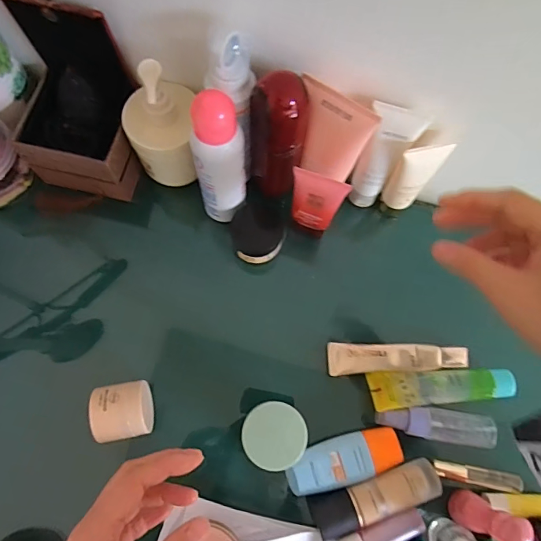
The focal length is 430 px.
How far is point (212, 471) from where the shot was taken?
77.2cm

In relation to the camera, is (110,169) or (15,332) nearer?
(110,169)

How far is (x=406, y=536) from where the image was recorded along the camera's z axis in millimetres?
390

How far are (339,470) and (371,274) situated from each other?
12.13 inches

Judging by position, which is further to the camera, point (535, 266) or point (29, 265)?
point (29, 265)

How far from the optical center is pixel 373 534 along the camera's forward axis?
0.387m

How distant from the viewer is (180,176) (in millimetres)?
470

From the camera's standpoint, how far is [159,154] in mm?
438

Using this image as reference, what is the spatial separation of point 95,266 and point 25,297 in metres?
0.156

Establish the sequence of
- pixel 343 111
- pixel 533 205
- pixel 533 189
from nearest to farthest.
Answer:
1. pixel 533 205
2. pixel 343 111
3. pixel 533 189

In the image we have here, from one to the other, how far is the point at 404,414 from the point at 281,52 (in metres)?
0.352

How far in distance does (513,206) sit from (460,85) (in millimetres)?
761

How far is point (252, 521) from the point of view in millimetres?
405

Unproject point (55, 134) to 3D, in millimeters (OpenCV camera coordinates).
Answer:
(-228, -144, 458)

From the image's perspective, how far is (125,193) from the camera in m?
0.491

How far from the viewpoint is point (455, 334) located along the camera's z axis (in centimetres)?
59.4

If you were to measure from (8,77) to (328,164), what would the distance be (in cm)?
33.5

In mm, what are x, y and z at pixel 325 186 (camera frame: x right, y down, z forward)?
(51, -78, 401)

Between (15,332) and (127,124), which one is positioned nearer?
(127,124)

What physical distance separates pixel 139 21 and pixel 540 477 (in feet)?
1.464

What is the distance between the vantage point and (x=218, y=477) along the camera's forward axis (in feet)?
2.534

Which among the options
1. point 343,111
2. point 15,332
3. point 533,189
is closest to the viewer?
point 343,111

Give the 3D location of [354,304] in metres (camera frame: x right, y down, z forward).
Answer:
(0.126, 0.051, 0.653)
